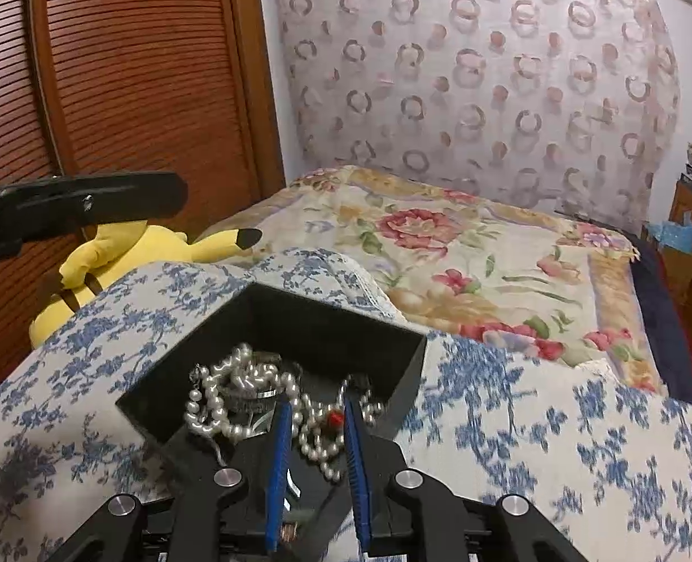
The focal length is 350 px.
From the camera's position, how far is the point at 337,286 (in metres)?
0.70

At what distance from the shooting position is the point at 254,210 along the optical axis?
1.13 m

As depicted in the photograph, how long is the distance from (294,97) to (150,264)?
6.580 ft

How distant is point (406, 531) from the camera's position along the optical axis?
60mm

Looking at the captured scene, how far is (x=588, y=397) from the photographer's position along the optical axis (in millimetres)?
197

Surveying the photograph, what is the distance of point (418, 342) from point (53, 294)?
0.64 meters

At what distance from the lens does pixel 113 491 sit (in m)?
0.16

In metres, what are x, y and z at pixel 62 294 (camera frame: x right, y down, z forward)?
(-0.521, 0.007, 0.487)

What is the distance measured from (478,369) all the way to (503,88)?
184.7 cm

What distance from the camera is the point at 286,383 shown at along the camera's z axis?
20.1cm

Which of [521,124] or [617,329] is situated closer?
[617,329]

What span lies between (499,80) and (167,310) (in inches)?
74.82

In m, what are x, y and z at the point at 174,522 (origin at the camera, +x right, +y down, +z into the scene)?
(-0.035, 0.049, 0.052)

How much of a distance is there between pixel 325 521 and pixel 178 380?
0.13m

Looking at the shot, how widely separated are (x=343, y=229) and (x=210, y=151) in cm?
53.7

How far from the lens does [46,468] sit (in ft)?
0.53

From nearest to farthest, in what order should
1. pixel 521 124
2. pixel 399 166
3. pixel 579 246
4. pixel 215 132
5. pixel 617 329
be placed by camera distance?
1. pixel 617 329
2. pixel 579 246
3. pixel 215 132
4. pixel 521 124
5. pixel 399 166

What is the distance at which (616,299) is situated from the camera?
0.73 m

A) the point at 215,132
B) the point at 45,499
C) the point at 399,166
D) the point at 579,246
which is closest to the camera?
the point at 45,499

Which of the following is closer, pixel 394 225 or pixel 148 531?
pixel 148 531

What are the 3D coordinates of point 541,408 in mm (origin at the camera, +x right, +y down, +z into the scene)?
(135, 81, 198)

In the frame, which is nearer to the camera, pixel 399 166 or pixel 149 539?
pixel 149 539

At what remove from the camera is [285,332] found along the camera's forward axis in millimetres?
236
